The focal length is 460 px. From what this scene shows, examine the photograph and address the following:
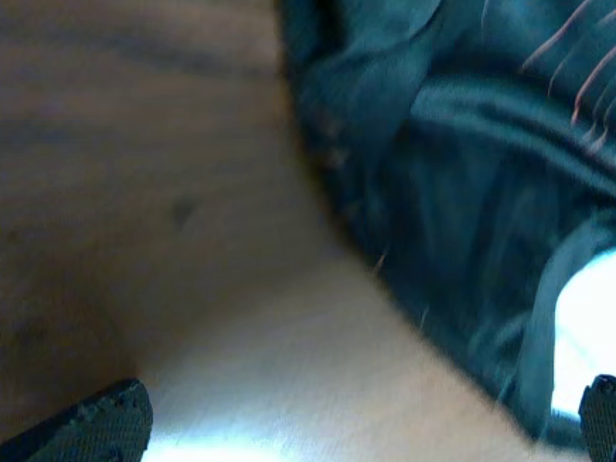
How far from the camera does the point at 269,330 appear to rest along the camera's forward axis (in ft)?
0.38

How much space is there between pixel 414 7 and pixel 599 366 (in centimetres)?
15.4

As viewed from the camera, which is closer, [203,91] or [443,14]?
[203,91]

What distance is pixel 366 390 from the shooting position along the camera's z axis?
12.8 cm

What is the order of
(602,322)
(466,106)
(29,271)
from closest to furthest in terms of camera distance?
(29,271) → (466,106) → (602,322)

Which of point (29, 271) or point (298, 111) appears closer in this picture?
point (29, 271)

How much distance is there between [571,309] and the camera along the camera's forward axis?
164mm

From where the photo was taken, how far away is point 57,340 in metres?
0.10

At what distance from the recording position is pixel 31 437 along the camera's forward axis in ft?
0.24

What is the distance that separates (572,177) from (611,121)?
0.118 ft

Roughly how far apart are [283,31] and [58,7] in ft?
0.16

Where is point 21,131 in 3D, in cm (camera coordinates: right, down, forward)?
(-5.5, -1.9, 9.7)

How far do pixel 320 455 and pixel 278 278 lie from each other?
0.05 m

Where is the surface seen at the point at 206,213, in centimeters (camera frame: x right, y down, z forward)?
(-2.3, -0.4, 11.1)

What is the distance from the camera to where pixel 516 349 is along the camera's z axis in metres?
0.15

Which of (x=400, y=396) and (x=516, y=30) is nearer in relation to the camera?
(x=400, y=396)

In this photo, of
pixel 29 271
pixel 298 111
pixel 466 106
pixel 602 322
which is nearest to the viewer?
pixel 29 271

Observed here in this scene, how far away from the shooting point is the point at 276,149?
0.387 ft

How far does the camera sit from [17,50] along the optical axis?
0.319 ft

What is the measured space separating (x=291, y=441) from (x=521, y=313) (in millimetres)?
90

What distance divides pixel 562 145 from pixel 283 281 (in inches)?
4.68

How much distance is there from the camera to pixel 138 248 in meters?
0.10

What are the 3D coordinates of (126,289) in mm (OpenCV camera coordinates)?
(-39, 13, 104)
